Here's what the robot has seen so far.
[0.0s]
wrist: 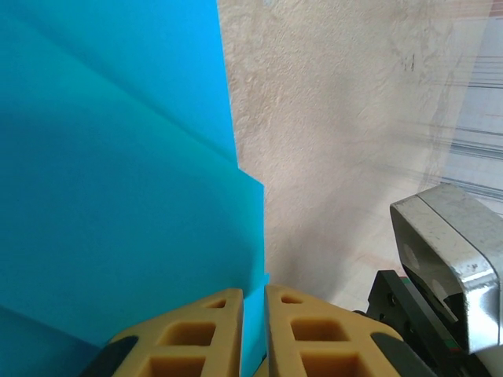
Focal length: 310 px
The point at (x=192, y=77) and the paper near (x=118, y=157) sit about 24 mm from each other.
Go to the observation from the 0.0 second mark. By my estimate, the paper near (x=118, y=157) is 58 mm from the camera.
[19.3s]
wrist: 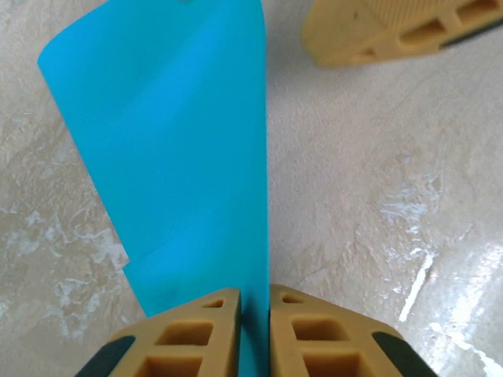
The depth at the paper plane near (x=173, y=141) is 123 mm.
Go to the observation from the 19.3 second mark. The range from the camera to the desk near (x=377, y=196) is 116 mm.
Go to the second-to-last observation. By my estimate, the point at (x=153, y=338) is 63 mm from the camera.
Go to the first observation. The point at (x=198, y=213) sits 78 mm from the camera.
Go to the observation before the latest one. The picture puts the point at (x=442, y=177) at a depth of 560 mm.
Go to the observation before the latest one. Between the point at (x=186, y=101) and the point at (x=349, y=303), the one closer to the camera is the point at (x=186, y=101).
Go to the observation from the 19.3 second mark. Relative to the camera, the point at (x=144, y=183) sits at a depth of 121 mm.
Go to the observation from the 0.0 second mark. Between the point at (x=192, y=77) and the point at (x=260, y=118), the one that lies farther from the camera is the point at (x=260, y=118).
